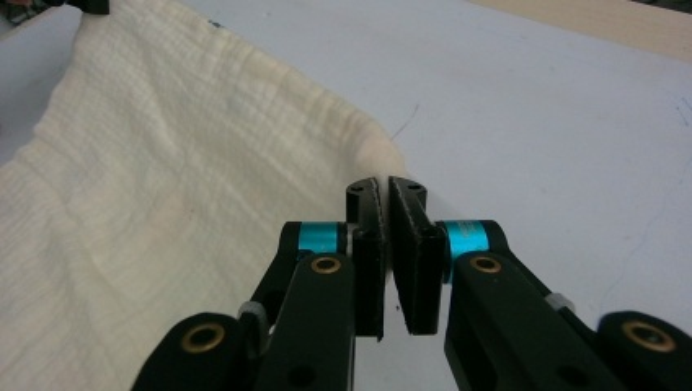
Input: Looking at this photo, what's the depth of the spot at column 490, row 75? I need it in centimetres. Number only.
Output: 22.8
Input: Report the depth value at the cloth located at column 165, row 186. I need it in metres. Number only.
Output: 0.226
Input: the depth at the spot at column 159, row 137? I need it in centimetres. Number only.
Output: 23.9
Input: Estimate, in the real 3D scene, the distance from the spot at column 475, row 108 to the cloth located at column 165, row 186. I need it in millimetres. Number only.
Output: 200
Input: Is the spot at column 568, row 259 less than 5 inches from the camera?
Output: No.
